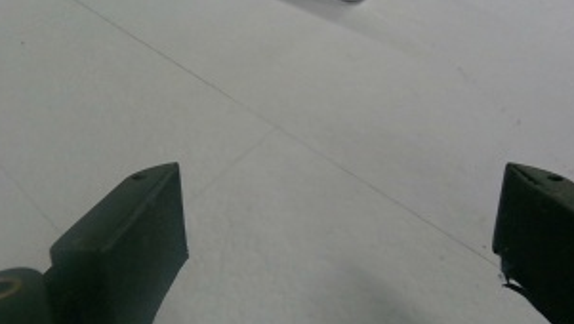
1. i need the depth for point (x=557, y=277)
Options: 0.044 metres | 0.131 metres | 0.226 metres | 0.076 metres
0.076 metres
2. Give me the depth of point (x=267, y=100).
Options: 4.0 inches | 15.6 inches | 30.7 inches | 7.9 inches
7.9 inches
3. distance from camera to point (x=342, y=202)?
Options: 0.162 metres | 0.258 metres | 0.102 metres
0.162 metres
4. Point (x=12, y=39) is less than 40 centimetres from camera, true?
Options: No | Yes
Yes
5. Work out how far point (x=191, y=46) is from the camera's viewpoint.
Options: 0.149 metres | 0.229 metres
0.229 metres
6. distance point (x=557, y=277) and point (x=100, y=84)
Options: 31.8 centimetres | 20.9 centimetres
20.9 centimetres
